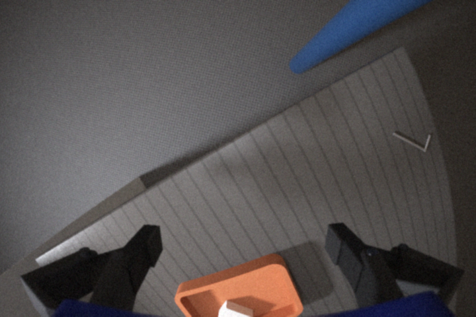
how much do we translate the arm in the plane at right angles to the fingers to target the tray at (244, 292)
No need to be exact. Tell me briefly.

It needs 11 mm to the right and 199 mm down.

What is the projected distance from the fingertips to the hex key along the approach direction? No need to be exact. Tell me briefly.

176 mm ahead.

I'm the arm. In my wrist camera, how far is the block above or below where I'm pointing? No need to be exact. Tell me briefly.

About 221 mm down.

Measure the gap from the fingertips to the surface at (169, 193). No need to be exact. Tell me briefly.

211 mm in a straight line.

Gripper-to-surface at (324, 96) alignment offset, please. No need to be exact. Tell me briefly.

Shift it 100 mm to the right and 73 mm up.

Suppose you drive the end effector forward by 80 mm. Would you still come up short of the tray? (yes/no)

Yes

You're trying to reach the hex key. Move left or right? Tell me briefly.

It's right for the hex key.

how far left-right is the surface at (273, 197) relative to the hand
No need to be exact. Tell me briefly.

Around 42 mm to the right.

